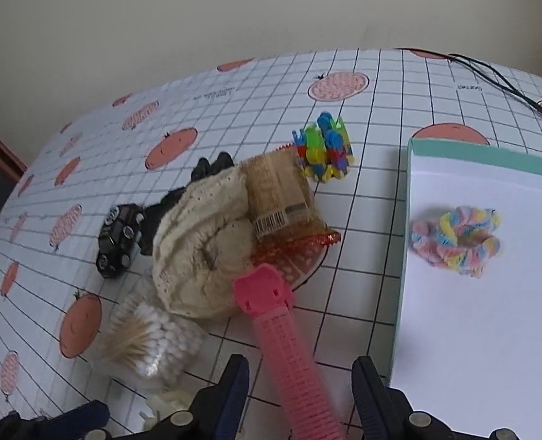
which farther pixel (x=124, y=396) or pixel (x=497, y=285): pixel (x=124, y=396)
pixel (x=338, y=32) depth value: 0.405 m
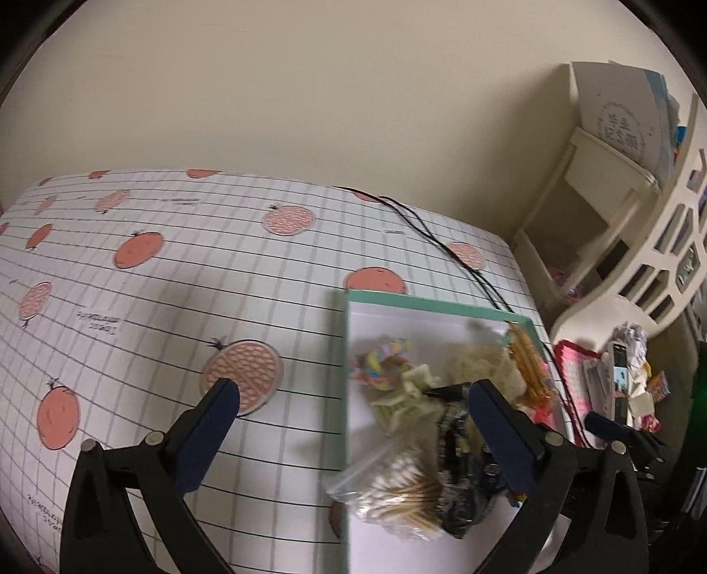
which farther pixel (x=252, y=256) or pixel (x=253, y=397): pixel (x=252, y=256)
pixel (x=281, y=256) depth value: 0.288 m
